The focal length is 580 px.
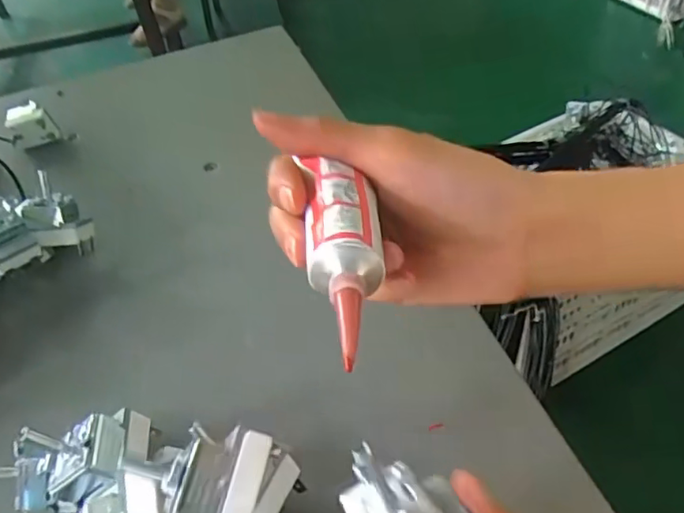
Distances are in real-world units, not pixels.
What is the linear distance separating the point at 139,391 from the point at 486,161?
0.239 metres

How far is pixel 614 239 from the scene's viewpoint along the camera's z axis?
0.245 m

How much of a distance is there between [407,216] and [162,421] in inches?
7.55

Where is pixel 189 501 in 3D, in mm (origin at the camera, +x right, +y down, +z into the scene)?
(-53, 85, 203)

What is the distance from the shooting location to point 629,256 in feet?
0.830

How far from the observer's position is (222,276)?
1.302 ft

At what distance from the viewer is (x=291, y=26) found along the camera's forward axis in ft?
8.923

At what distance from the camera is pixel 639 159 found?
3.691 feet

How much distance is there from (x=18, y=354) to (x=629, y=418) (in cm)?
123.3

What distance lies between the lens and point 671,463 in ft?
3.981

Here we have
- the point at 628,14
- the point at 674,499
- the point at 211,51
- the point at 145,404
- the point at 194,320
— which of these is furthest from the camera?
the point at 628,14

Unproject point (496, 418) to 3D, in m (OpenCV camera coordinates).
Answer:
(0.079, 0.083, 0.299)

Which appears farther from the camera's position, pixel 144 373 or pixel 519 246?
pixel 144 373

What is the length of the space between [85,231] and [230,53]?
30.5 cm

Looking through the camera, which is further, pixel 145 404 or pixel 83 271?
pixel 83 271

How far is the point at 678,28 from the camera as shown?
201.4 cm

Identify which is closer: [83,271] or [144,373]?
[144,373]

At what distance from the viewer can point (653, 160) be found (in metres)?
1.082

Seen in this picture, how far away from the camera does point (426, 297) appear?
9.67 inches

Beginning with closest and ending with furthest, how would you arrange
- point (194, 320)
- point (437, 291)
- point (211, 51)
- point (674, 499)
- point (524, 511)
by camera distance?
1. point (437, 291)
2. point (524, 511)
3. point (194, 320)
4. point (211, 51)
5. point (674, 499)

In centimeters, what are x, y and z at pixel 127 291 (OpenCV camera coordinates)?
(-14.9, 2.4, 40.4)

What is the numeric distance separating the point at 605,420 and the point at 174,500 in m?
1.258

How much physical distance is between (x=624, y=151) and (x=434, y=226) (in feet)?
3.380
